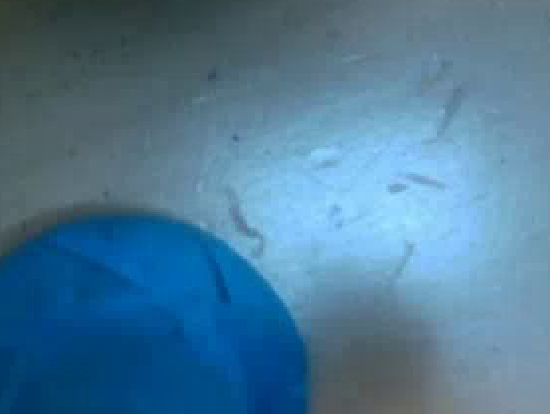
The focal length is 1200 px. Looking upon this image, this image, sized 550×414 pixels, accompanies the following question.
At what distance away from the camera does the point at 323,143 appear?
16.8 centimetres

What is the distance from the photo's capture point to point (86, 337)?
0.131 m

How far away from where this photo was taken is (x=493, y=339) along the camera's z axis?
0.174 meters

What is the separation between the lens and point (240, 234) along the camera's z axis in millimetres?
167

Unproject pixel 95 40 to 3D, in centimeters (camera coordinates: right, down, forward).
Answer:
(-2.4, -2.3, 16.3)

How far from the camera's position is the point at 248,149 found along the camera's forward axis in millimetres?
167

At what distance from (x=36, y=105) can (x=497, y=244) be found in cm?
6.7

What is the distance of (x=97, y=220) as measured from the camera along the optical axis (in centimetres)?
16.1

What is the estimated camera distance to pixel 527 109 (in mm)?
172

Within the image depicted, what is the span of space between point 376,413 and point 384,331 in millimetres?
12

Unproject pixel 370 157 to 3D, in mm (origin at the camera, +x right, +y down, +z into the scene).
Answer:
(13, -7, 169)

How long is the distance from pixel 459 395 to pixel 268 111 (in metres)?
0.049

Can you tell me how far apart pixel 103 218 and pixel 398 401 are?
0.049 metres

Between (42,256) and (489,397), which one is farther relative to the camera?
(489,397)

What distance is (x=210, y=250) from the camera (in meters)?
0.160

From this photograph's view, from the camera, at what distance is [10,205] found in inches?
6.39

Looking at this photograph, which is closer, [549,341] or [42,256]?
[42,256]

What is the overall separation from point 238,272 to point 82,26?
0.129 feet

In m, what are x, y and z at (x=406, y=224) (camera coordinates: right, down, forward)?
(0.018, 0.003, 0.171)

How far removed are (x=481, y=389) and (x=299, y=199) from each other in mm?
38
